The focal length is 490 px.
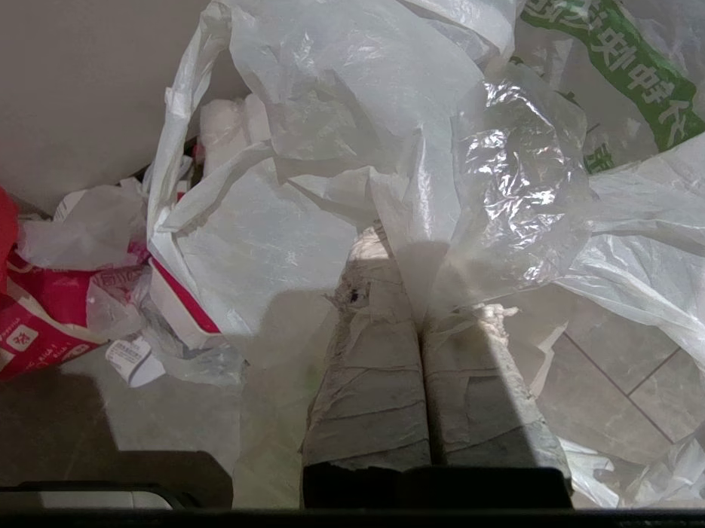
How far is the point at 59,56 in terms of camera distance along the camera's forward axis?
0.667 meters

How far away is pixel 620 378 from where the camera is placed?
2.298 ft

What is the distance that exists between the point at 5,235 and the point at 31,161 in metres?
0.193

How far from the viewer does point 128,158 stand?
85.4cm

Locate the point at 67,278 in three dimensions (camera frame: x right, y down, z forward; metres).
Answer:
(-0.424, 0.021, 0.730)

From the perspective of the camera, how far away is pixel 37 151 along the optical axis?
74.4 centimetres

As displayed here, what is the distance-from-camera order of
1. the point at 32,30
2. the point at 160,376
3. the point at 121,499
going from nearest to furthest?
the point at 121,499, the point at 32,30, the point at 160,376

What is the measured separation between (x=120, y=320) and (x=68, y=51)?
0.380m

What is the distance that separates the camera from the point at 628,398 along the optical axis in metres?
0.689

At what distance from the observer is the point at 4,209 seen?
0.634 m

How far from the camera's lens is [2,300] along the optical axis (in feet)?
2.162

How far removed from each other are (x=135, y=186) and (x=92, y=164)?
7.3cm

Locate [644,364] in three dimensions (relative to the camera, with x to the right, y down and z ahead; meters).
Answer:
(0.435, 0.151, 0.706)

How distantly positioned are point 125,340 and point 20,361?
137 millimetres

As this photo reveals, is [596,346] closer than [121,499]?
No

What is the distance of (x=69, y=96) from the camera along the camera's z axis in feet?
2.343

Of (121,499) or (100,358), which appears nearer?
(121,499)

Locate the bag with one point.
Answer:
(482, 187)
